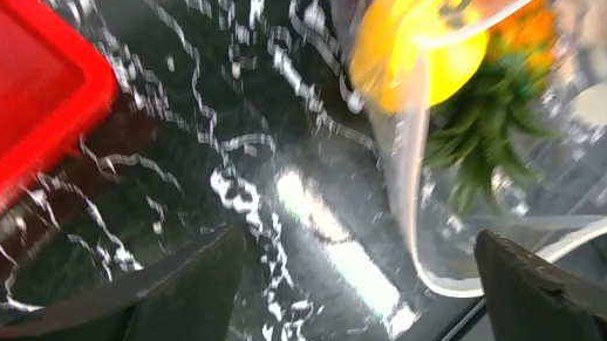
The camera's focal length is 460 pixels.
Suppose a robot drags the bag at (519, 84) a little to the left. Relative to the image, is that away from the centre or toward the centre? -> toward the centre
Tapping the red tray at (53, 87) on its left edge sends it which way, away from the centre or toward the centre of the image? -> toward the centre
